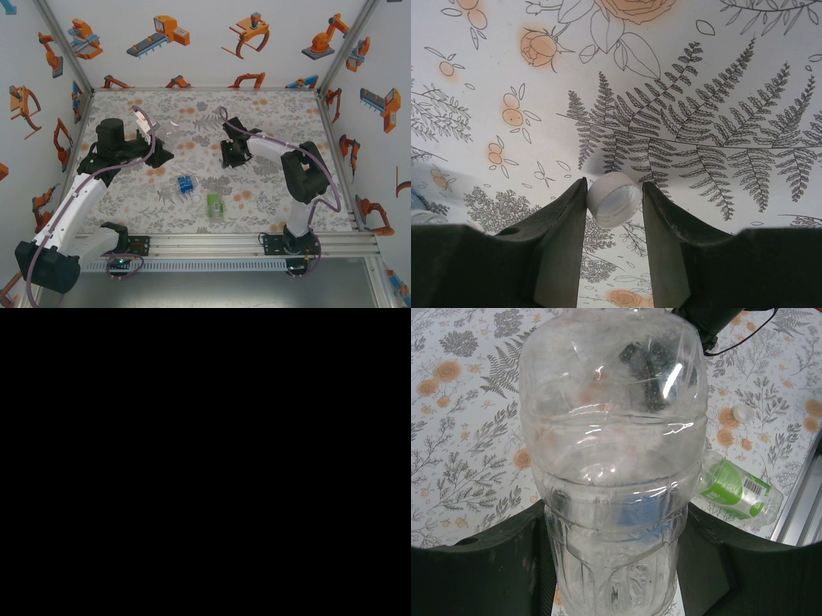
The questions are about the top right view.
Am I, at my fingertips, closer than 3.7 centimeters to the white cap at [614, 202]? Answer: yes
